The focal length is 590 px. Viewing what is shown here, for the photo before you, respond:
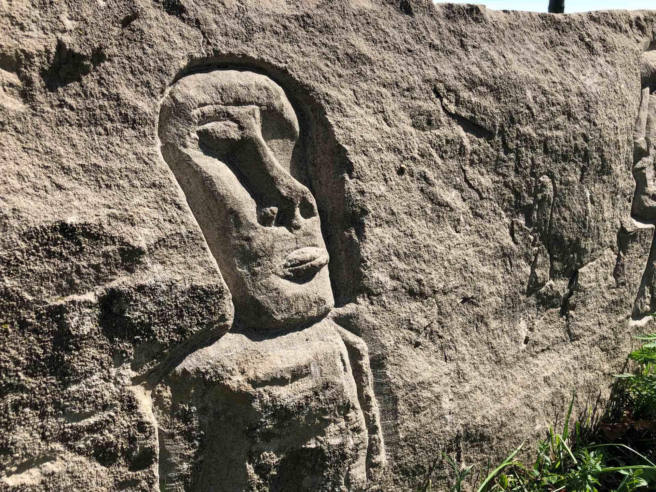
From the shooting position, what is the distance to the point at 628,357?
2377mm

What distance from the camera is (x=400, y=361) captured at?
1673 millimetres

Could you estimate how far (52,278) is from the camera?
1163 mm

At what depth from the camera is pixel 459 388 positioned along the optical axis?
1.80 m

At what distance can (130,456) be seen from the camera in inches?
50.1

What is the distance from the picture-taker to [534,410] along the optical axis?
2008 mm

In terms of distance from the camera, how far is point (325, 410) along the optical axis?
1.51 m

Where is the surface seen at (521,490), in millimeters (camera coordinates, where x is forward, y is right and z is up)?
(1868, 611, -772)

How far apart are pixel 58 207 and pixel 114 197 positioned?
116mm

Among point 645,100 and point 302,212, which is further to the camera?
point 645,100

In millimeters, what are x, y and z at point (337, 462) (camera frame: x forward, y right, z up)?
(1539, 24, -565)

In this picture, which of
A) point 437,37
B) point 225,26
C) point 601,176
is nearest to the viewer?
point 225,26

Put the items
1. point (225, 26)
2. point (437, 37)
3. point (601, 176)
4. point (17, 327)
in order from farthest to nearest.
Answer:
point (601, 176) > point (437, 37) > point (225, 26) > point (17, 327)

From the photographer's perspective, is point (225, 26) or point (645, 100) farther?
point (645, 100)

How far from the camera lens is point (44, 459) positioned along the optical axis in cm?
118

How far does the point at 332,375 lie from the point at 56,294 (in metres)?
0.69

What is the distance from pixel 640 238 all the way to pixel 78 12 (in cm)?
218

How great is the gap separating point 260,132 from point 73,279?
0.58 m

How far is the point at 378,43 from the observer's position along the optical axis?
1688mm

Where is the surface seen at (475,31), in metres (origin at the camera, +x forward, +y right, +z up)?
(1.88, 0.47, 0.68)

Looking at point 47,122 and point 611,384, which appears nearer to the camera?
point 47,122

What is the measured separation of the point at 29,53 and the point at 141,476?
0.91 meters

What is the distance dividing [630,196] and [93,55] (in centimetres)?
203
